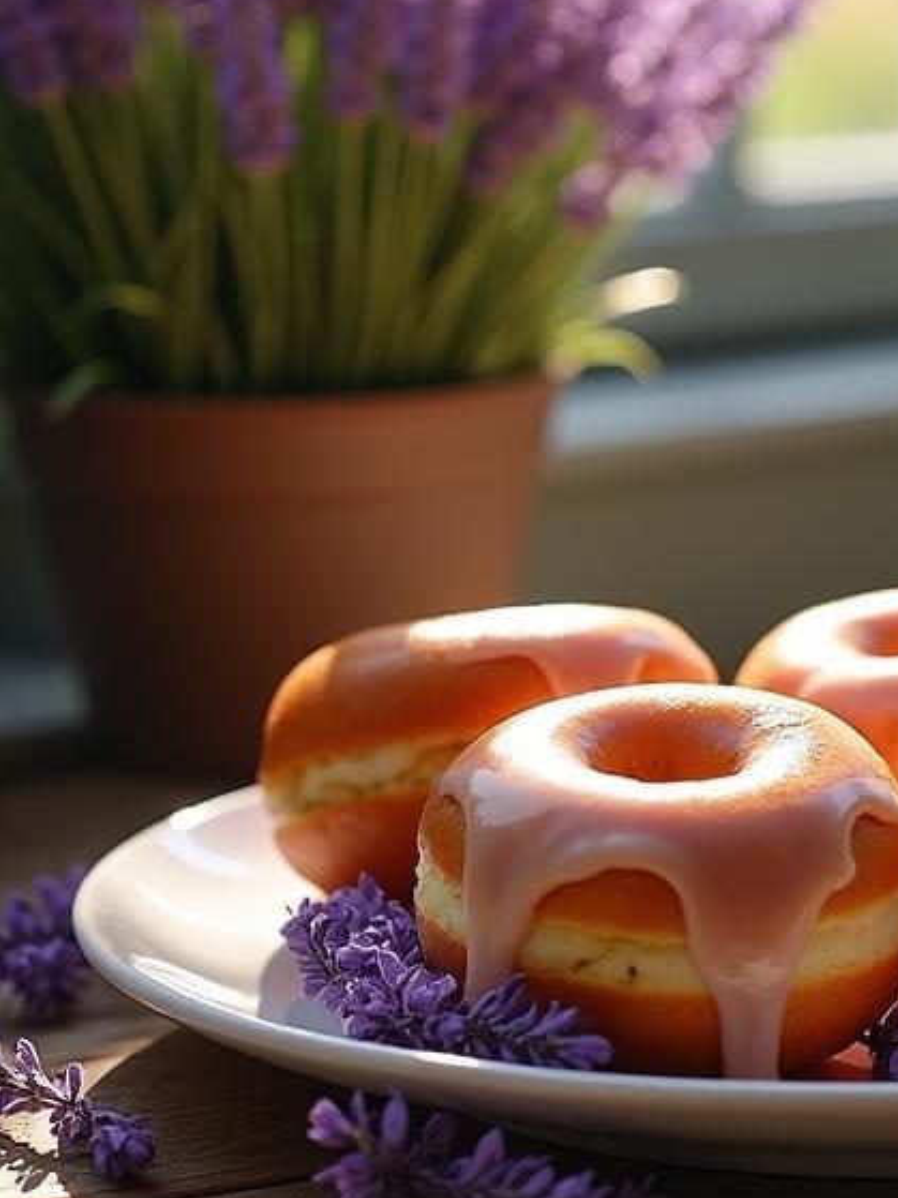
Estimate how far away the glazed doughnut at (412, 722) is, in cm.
114.7
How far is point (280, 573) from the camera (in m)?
1.329
